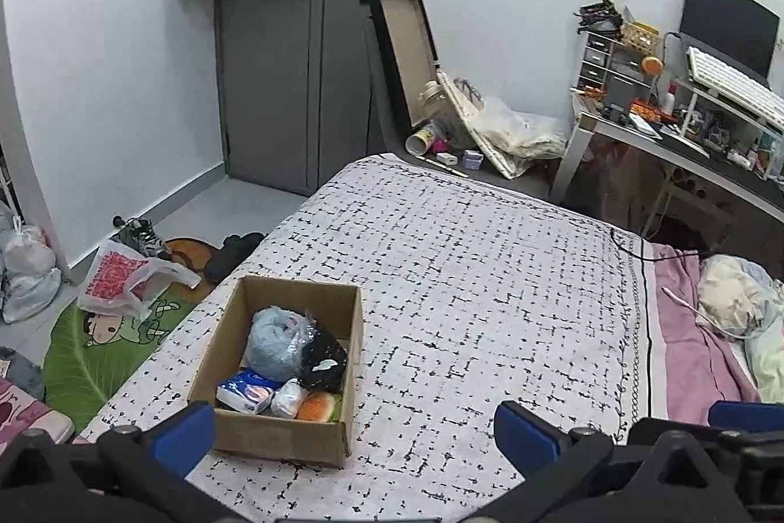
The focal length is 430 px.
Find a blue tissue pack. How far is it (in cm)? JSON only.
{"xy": [246, 391], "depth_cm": 45.1}
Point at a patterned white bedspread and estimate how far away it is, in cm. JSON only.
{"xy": [476, 287], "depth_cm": 66.0}
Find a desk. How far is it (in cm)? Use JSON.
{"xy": [705, 150], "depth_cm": 77.5}
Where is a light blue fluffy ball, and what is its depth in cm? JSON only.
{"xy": [272, 342], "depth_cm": 47.5}
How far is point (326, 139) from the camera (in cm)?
160.2
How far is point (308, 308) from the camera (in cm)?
54.5
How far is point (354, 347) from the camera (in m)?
0.450
